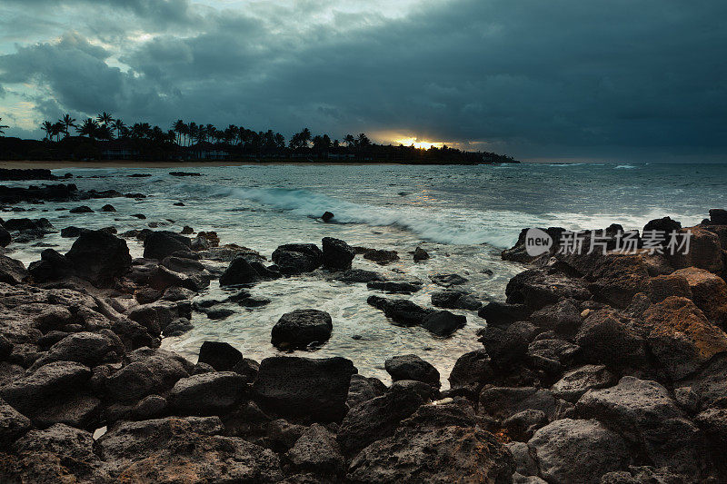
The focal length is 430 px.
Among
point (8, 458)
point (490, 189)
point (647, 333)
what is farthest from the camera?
point (490, 189)

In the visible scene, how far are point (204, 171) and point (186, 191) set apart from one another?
3927 cm

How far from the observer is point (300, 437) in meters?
3.36

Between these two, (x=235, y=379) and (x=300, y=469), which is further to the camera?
(x=235, y=379)

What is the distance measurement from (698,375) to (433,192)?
3072 centimetres

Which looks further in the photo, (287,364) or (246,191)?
(246,191)

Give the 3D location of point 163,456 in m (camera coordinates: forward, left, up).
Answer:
(2.95, 1.37, -1.47)

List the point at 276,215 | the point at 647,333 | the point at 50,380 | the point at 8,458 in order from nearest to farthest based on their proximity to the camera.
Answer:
the point at 8,458, the point at 50,380, the point at 647,333, the point at 276,215

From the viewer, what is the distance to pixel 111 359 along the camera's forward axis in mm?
4500

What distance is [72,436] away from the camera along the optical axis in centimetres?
310

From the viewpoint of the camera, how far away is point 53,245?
11.5m

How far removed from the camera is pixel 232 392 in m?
3.87

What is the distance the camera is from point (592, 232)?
24.6ft

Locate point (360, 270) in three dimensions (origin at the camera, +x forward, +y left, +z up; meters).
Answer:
(9.41, 0.07, -0.62)

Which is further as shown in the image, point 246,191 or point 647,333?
point 246,191

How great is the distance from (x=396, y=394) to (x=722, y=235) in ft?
27.5

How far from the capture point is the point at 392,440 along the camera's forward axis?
308cm

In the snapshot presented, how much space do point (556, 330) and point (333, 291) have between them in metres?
4.17

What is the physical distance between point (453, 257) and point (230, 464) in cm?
912

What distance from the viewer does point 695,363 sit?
12.7 feet

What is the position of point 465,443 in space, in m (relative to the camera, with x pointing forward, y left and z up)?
(2.83, -0.67, -1.33)

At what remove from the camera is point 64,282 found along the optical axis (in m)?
6.82

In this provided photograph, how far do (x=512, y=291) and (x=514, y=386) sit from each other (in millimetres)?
2902
